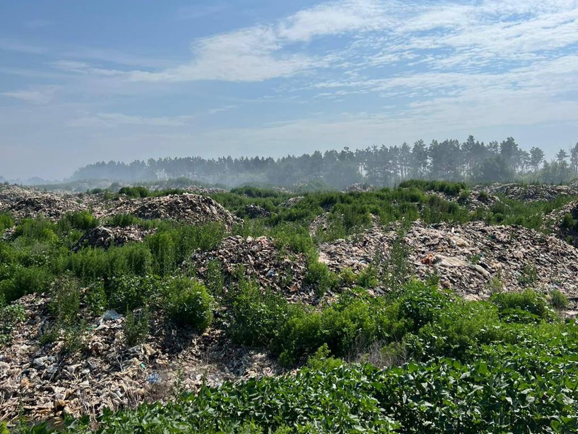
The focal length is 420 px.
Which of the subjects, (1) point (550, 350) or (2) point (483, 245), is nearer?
(1) point (550, 350)

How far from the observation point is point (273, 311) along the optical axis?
21.2ft

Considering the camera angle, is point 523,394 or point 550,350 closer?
point 523,394

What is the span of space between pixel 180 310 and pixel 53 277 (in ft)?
9.30

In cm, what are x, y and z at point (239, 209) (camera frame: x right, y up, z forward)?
(-260, 41, 2196)

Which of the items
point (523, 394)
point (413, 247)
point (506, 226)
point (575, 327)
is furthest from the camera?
point (506, 226)

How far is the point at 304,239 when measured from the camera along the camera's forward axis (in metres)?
9.48

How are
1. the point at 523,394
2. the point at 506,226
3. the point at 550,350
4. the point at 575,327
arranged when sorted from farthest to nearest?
the point at 506,226
the point at 575,327
the point at 550,350
the point at 523,394

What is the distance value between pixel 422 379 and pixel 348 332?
1.97 m

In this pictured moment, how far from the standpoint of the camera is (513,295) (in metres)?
7.40

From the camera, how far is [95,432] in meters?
3.47

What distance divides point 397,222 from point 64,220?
1047 cm

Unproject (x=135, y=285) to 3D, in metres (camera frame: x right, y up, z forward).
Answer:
(-2.60, -1.15, 7.02)

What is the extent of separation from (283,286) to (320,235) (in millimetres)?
3899

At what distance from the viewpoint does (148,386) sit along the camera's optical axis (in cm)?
505

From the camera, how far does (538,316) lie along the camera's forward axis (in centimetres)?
638

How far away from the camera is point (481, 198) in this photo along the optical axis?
1990cm

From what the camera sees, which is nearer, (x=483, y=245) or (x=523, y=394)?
(x=523, y=394)

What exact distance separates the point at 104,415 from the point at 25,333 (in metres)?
3.48

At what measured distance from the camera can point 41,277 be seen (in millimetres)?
7368

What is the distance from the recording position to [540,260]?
1104 centimetres

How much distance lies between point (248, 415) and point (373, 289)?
4700 mm

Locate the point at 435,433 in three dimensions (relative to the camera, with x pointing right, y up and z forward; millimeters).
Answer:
(1192, -1770, 3495)
